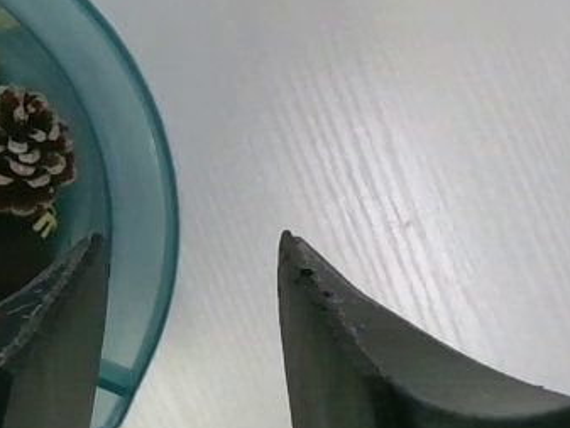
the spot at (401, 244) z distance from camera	9.8 inches
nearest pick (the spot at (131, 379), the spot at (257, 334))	The spot at (131, 379)
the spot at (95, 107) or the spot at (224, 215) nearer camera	The spot at (95, 107)
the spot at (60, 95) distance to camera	8.4 inches
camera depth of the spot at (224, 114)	9.1 inches
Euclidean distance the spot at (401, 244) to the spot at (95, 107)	5.3 inches
